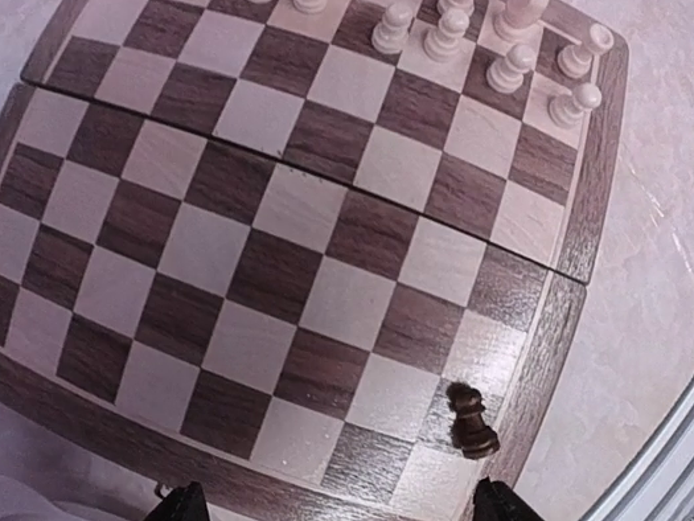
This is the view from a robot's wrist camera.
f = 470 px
**Question:** Tell me how far it is between the surface at [525, 5] and the surface at [455, 446]. Reply in plain English.
**Answer:** Measured in 3D, the distance from the surface at [525, 5] to the surface at [455, 446] is 190 millimeters.

**Question:** What's the z-distance of the surface at [372, 388] from the camera? Reply in plain English.
**Answer:** From the viewpoint of this photo, the surface at [372, 388] is 180 millimeters away.

**Question:** Distance of the surface at [620, 340] from the lens? Reply in plain English.
**Answer:** From the viewpoint of this photo, the surface at [620, 340] is 217 millimeters away.

**Question:** need distance the surface at [171, 210] to the surface at [583, 97]
Reply in plain English.
**Answer:** As the crow flies, the surface at [171, 210] to the surface at [583, 97] is 178 millimeters.

**Question:** How far does the camera sit from the surface at [583, 97]? Reply in plain English.
**Answer:** The surface at [583, 97] sits 173 millimeters from the camera.

**Question:** What's the spatial distance between the surface at [620, 340] and the surface at [184, 401]? Reply in plain English.
**Answer:** The real-world distance between the surface at [620, 340] and the surface at [184, 401] is approximately 216 millimeters.

**Question:** Let me know whether the surface at [455, 446] is farther from the camera than 100 millimeters. Return a boolean.
**Answer:** true

**Question:** How far is the surface at [525, 5] from me, looking through this camera? Reply in plain English.
**Answer:** The depth at the surface at [525, 5] is 171 millimeters.

